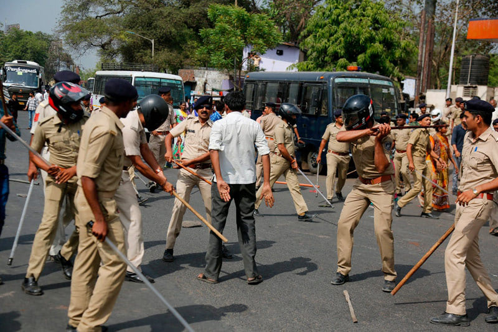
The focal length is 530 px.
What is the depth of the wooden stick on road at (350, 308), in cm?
473.2
